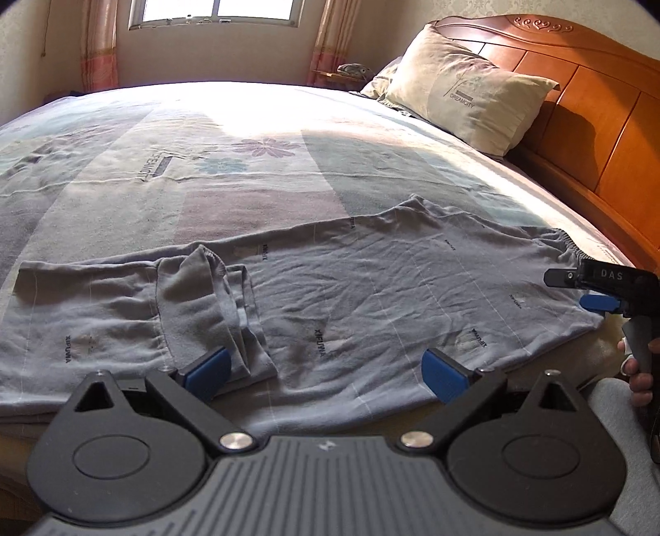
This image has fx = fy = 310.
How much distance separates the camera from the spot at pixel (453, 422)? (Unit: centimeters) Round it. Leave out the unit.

7

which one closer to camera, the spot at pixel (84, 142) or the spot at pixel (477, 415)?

spot at pixel (477, 415)

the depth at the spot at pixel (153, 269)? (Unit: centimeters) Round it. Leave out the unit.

18

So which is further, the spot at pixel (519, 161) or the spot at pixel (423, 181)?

spot at pixel (519, 161)

